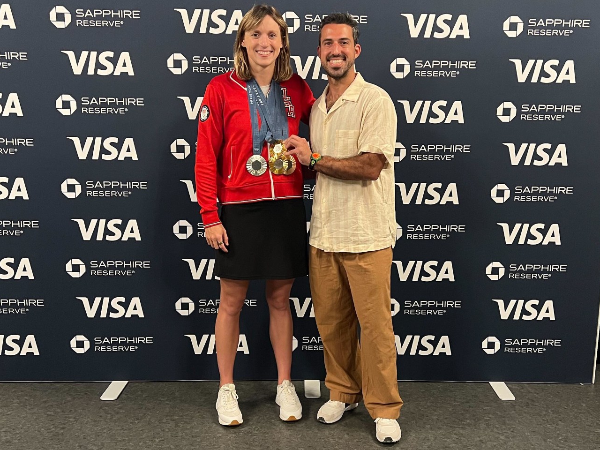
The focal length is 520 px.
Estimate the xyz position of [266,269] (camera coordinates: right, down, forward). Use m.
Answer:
(-0.14, 0.19, 2.18)

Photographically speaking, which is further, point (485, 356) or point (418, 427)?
point (485, 356)

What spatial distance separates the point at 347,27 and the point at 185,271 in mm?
1464

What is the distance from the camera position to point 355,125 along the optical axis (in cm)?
200

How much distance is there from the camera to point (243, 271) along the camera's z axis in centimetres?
217

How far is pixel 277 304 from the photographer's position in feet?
7.65

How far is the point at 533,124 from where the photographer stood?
8.33ft

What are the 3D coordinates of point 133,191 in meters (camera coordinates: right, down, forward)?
(-0.84, -0.17, 2.61)

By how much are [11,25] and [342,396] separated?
2.34 meters

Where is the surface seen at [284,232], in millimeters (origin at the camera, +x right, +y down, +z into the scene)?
(-66, 31, 2177)

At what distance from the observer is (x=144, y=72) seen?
2.51m

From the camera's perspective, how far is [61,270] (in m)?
2.67

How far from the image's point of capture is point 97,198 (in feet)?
8.59

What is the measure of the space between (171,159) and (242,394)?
48.8 inches

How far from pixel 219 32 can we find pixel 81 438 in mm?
1933

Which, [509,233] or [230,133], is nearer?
[230,133]

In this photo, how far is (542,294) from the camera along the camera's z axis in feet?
8.79

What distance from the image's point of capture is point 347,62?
195 centimetres

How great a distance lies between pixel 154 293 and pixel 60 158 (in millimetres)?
826

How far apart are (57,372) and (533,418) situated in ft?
7.88
